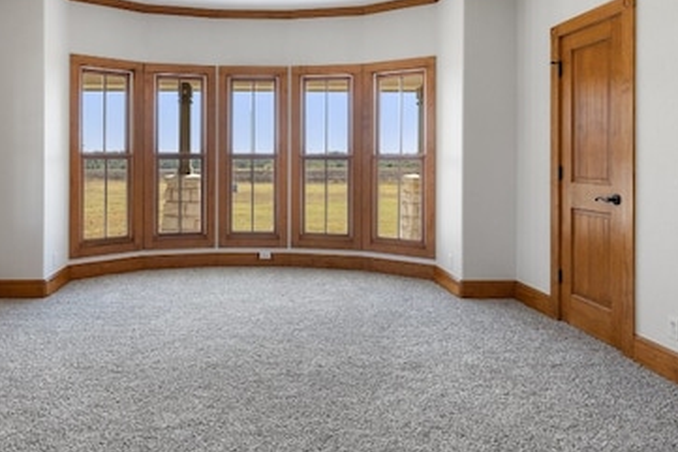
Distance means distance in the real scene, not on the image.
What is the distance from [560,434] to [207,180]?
4.34m

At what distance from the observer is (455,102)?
5.42 m

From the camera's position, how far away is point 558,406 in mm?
3087

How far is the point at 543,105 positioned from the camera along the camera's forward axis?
15.8 ft

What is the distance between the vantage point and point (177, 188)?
619 cm

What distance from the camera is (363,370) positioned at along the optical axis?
3.44 m

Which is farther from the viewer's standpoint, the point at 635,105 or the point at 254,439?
the point at 635,105

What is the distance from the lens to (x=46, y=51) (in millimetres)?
4665

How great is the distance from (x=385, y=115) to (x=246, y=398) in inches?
156

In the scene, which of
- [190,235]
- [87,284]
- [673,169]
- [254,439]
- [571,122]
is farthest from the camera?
[190,235]

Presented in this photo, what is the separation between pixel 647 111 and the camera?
3.65 m

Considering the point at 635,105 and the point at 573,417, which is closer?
the point at 573,417

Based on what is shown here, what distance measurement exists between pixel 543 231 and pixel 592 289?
0.69m

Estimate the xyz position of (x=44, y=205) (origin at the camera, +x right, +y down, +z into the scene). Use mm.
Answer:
(-2443, -164, 4757)

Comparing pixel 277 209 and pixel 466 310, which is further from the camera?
pixel 277 209

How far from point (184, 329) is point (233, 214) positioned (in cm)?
245

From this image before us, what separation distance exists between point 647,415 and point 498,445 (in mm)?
845

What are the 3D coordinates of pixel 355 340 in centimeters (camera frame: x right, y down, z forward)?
(9, 72, 401)

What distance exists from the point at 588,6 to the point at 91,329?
393cm

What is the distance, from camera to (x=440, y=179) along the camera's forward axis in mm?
5838

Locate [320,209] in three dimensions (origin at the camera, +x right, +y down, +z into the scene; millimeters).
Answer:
(-221, -189, 6463)

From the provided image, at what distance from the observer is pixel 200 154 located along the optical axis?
620 cm

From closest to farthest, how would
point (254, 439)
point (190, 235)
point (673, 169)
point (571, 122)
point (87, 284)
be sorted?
point (254, 439) < point (673, 169) < point (571, 122) < point (87, 284) < point (190, 235)
